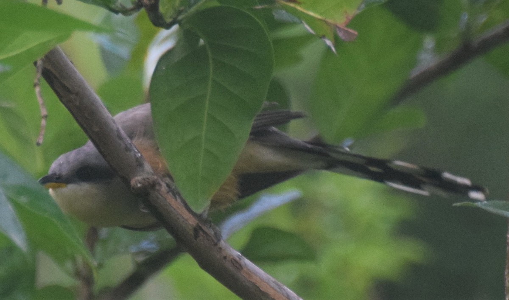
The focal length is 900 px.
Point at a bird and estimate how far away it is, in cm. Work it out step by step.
Position in the image: (246, 176)
Opposite edges: (41, 179), (484, 188)
Span in pixels = √((484 - 41)² + (188 - 179)²) = 443 px
Real span ≈ 32.0 cm
Depth = focal length · real span / span in pixels = 900 · 32.0 / 443 = 65.0 cm
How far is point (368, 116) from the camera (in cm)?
59.2
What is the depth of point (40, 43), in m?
0.398
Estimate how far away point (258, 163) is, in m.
0.671
